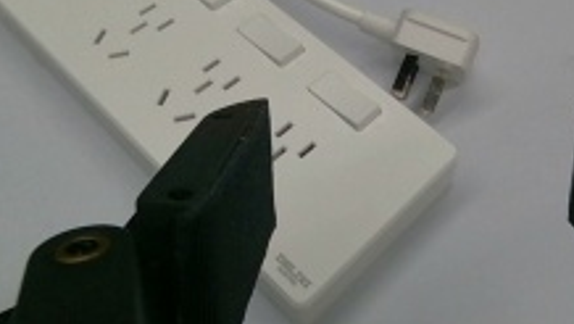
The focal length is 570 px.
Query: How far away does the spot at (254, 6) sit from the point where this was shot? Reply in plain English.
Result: Relative to the camera, the spot at (254, 6) sits at a depth of 25.8 centimeters.
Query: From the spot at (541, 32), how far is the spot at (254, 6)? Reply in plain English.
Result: Measured point to point, the spot at (541, 32) and the spot at (254, 6) are 14.1 centimeters apart.
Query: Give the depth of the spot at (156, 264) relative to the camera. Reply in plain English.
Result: Relative to the camera, the spot at (156, 264) sits at a depth of 8.0 centimeters.
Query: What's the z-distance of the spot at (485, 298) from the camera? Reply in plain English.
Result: The distance between the lens and the spot at (485, 298) is 20.8 centimeters.
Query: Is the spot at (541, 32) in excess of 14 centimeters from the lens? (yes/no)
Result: Yes.
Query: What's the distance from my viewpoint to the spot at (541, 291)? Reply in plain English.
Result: In camera coordinates, the spot at (541, 291) has a depth of 20.7 centimeters.
